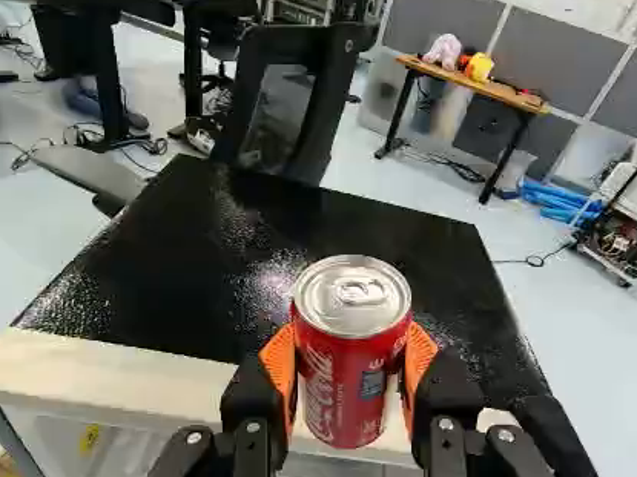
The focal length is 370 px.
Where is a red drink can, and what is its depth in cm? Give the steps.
Pixel: (350, 355)
Opposite edges: (298, 351), (399, 351)
Apparent size = 399 − 298 = 101 px
True size ≈ 4.7 cm
Distance = focal length × true size / apparent size = 370 × 4.7 / 101 = 17.2 cm
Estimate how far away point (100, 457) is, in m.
0.386
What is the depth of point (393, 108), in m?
3.270
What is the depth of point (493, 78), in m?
2.796
